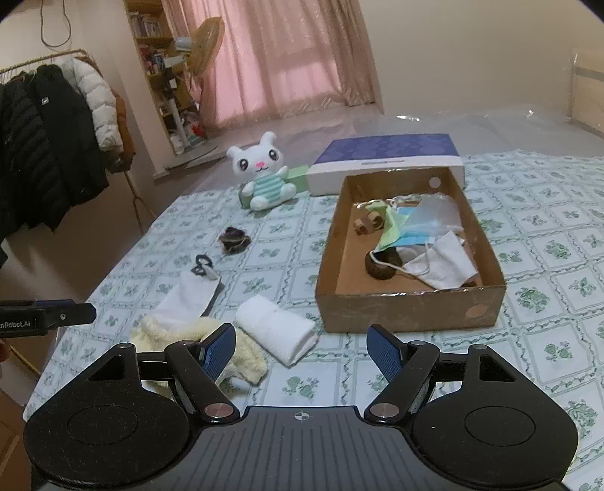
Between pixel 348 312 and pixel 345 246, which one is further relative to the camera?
pixel 345 246

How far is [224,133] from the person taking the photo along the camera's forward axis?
2133 mm

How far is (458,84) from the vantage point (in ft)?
3.42

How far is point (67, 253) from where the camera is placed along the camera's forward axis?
1135 millimetres

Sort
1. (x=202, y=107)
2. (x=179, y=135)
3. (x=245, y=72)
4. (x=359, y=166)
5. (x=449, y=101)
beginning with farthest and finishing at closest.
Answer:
1. (x=202, y=107)
2. (x=245, y=72)
3. (x=179, y=135)
4. (x=449, y=101)
5. (x=359, y=166)

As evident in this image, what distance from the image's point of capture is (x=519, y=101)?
0.98 metres

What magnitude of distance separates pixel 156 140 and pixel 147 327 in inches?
69.62

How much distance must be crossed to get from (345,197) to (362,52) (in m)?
1.66

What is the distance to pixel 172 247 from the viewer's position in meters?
0.63

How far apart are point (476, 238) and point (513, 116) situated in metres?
1.15

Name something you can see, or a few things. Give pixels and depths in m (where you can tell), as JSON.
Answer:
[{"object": "rack", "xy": [41, 60]}, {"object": "rolled white towel", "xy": [278, 327], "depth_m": 0.332}, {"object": "yellow towel", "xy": [242, 344]}, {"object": "cardboard box", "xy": [408, 306], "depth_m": 0.282}]

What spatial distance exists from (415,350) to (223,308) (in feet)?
1.22

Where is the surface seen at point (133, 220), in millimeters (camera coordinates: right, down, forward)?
(-1061, -256, 1555)

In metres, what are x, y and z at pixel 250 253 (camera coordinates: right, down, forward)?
(-0.095, -0.013, 0.527)

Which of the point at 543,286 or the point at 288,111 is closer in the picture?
the point at 543,286

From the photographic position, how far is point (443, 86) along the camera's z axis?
3.506 ft

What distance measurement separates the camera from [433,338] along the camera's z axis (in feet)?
0.95

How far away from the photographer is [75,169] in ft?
2.52
